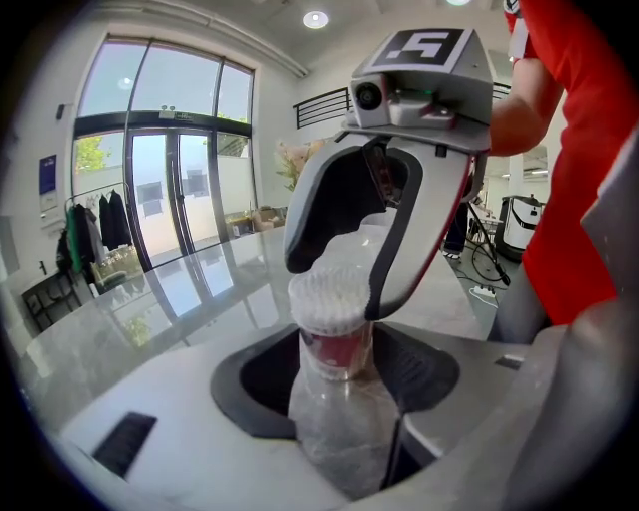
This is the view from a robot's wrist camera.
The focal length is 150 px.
What depth would a depth sensor at the camera report for the spot at (196,156)?
=> 7.1 ft
What depth would a depth sensor at the camera report for the spot at (234,124)?
=> 8.1 ft
What depth would a depth sensor at the camera report for the spot at (247,147)?
=> 9.7 ft
What depth would a depth sensor at the camera report for the spot at (191,236)?
=> 8.1 ft
What depth would a depth sensor at the camera report for the spot at (311,116)?
=> 11.0 ft
What depth would a depth sensor at the camera report for the spot at (272,183)?
=> 11.5 ft
